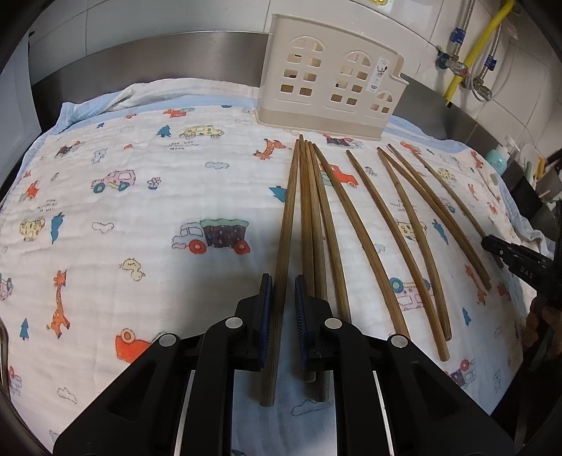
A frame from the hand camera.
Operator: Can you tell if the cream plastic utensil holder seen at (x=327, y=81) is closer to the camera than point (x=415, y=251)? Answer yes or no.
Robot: No.
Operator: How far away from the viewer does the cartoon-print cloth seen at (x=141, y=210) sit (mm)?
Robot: 138 millimeters.
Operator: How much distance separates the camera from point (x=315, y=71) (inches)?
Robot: 7.6 inches.
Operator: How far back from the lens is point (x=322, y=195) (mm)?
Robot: 180 millimeters.
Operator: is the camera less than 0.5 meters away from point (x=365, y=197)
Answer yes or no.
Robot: Yes.
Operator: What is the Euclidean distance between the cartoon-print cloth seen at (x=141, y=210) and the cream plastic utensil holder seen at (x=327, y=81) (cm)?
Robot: 23.0 centimeters.
